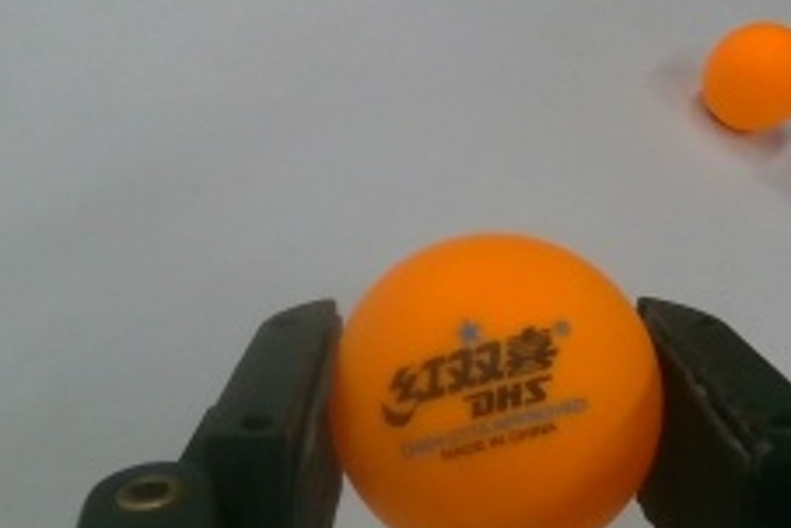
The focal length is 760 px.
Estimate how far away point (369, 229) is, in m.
0.23
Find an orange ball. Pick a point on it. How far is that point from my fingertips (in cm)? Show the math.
Where the fingertips would meet: at (478, 365), depth: about 11.4 cm
Orange ball: at (498, 372), depth: about 6.9 cm
Forward = object depth - fingertip depth = 6.9 - 11.4 = -4.5 cm
Right of the fingertips: about -0.2 cm
Down from the fingertips: about -0.2 cm
Total distance = sqrt(forward^2 + right^2 + down^2) = sqrt((-4.5)^2 + (-0.2)^2 + (-0.2)^2) = 4.5 cm
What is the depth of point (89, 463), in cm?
17.4
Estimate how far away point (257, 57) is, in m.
0.27
